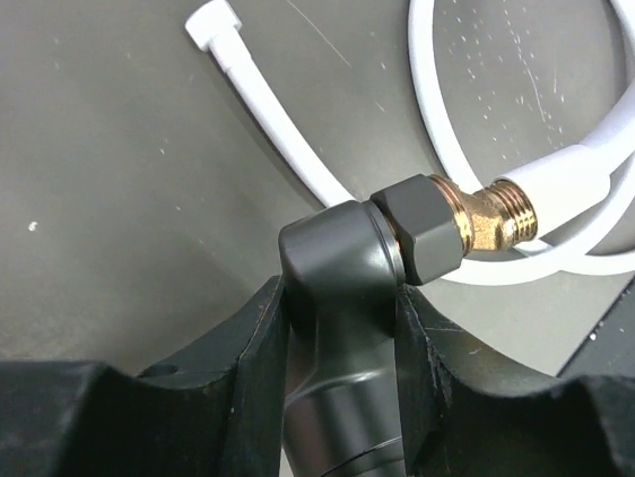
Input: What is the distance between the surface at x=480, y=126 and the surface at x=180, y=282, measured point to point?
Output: about 20.7 centimeters
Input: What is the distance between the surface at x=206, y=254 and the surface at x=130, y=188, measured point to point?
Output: about 4.7 centimeters
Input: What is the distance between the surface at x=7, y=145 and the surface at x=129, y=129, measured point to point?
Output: about 4.8 centimeters
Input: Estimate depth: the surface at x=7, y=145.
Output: about 19.1 centimeters
